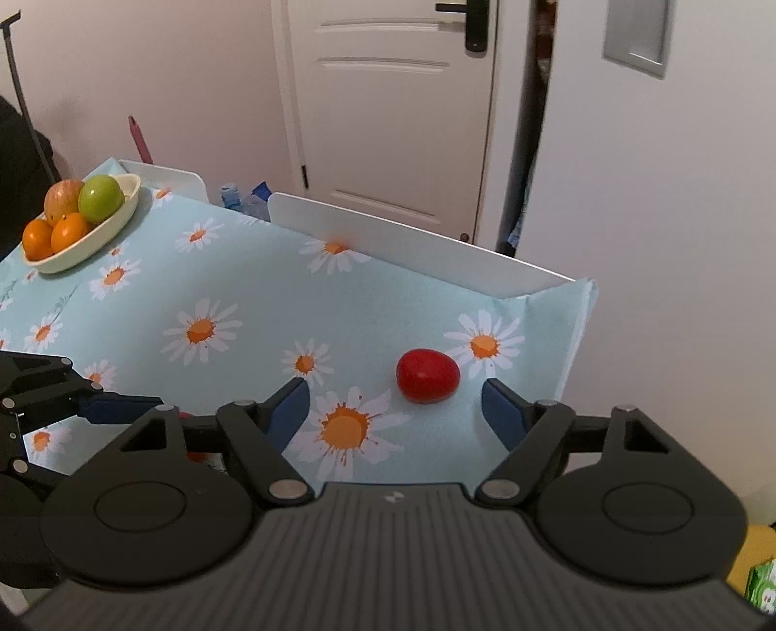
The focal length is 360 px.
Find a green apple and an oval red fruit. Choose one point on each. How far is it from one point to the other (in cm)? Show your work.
Green apple: pixel (101, 198), depth ≈ 28.5 cm
Oval red fruit: pixel (427, 375), depth ≈ 19.1 cm
Difference in the image plane ≈ 36.5 cm
Depth difference = 28.5 - 19.1 = 9.4 cm
Total distance = √(difference in the image plane² + depth difference²) = √(36.5² + 9.4²) = 37.7 cm
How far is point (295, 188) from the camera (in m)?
1.552
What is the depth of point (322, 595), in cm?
3.4
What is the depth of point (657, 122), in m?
0.177
